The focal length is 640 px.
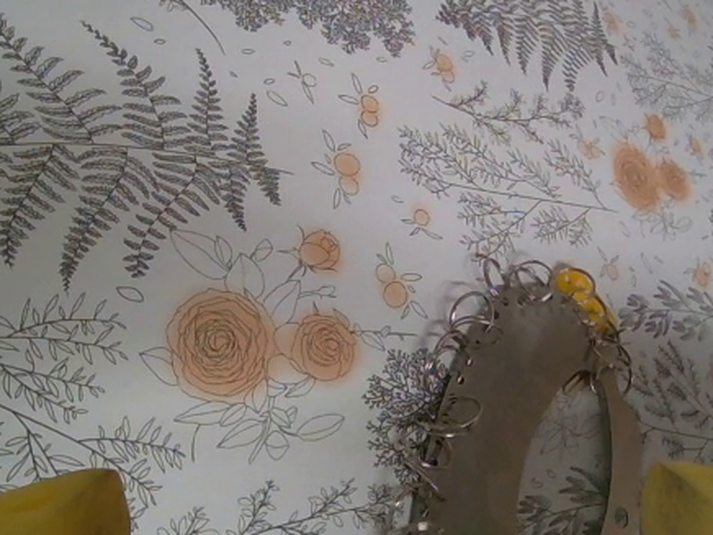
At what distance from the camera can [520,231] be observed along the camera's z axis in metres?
0.329

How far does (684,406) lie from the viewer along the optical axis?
0.356 meters

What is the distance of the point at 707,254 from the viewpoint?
415mm

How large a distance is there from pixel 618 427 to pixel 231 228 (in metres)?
0.221

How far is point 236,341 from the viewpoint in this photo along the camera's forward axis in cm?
23.4

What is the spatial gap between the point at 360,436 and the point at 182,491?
7.1 centimetres

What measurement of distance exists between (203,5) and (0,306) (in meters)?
0.149

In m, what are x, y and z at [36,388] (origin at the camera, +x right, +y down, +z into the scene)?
(-0.098, 0.037, 0.198)

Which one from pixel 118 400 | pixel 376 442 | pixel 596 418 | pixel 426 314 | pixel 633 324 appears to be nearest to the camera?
pixel 118 400

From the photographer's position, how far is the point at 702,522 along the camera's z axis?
0.077 metres

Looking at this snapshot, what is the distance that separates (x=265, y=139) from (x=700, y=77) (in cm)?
38.6

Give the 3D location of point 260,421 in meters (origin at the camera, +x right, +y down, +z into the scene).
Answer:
(-0.034, 0.055, 0.230)

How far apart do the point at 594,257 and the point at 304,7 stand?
20.3 cm

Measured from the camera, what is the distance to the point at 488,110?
13.49 inches

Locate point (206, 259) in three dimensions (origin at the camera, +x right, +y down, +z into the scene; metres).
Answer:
(-0.055, -0.003, 0.237)

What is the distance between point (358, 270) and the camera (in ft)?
0.887

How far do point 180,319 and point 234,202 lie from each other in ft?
0.171

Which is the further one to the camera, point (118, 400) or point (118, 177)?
point (118, 177)

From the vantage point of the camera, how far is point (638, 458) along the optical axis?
0.324 meters

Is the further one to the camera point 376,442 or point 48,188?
point 376,442

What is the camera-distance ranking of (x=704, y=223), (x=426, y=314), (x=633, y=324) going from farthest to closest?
(x=704, y=223) > (x=633, y=324) > (x=426, y=314)

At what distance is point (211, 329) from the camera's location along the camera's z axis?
231 mm

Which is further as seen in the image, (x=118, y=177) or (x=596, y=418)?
(x=596, y=418)
